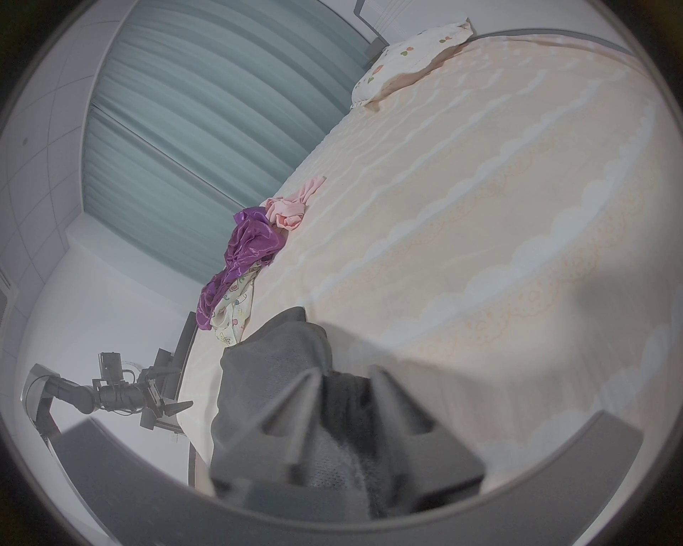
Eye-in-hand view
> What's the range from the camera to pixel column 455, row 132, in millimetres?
Estimated at 148 mm.
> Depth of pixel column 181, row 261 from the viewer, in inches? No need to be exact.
That's 79 in.
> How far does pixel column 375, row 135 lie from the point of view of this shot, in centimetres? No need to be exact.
The camera is 31 cm from pixel column 375, row 135.
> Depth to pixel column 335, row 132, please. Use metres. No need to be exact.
Estimated at 0.78 m.
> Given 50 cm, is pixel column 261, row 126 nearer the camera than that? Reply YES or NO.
NO
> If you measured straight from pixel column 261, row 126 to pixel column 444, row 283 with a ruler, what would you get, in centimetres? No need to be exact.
roughly 166 cm
